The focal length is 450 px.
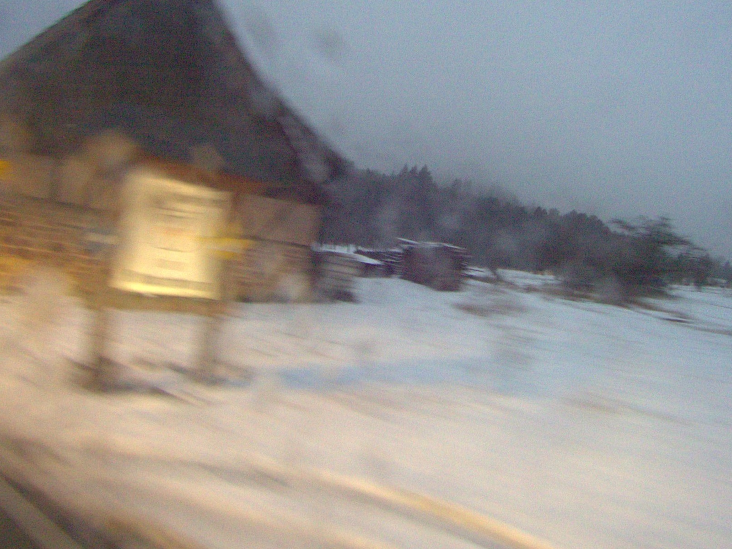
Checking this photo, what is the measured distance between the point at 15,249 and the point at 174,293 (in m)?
7.85

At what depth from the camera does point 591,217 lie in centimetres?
2524

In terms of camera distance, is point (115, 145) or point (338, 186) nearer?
point (115, 145)

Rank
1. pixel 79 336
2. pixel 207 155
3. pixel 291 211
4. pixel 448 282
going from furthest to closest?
pixel 448 282 → pixel 291 211 → pixel 79 336 → pixel 207 155

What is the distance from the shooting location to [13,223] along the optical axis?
434 inches

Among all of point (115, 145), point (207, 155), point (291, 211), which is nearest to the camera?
point (115, 145)

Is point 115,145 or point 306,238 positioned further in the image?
point 306,238

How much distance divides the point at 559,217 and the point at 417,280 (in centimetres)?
975

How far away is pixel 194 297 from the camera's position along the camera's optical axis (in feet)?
17.4

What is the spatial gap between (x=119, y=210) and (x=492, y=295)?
14.2m

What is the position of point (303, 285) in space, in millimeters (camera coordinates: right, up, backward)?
(-1722, -313, -12694)

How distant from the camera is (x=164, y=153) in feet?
15.5

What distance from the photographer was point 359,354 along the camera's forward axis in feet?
21.4

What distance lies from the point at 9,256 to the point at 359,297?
9680 millimetres

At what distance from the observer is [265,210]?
12251 millimetres

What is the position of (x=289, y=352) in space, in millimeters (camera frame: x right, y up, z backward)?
(-1126, -1113, -6729)

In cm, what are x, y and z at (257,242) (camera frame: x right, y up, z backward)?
(-288, 80, -1233)

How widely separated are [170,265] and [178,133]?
1.36 m

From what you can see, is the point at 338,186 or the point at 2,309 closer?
the point at 2,309

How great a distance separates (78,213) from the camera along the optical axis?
11297mm

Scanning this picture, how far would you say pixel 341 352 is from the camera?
6.71 meters

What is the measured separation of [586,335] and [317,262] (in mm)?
7741

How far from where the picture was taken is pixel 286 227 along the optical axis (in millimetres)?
12482
